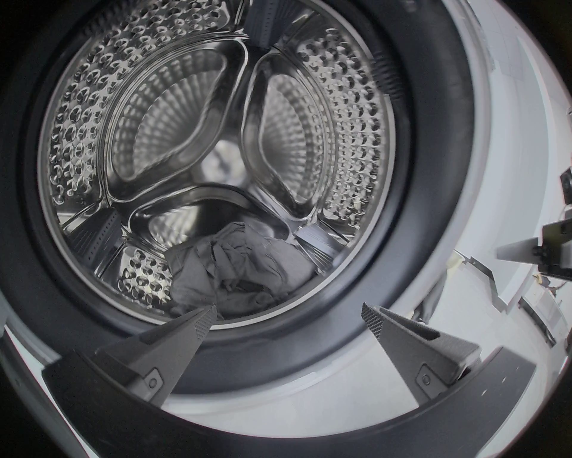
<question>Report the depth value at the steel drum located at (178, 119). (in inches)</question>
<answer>Roughly 7.6 in</answer>
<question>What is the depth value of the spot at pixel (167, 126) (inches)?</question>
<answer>Roughly 7.5 in</answer>
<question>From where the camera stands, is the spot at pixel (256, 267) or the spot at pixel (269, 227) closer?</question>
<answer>The spot at pixel (256, 267)</answer>
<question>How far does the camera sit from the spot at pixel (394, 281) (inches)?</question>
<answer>Roughly 4.7 in</answer>
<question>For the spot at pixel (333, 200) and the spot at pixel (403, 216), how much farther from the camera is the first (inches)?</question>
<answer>Roughly 9.2 in</answer>
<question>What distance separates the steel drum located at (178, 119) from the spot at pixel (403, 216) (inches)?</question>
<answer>Roughly 13.5 in</answer>
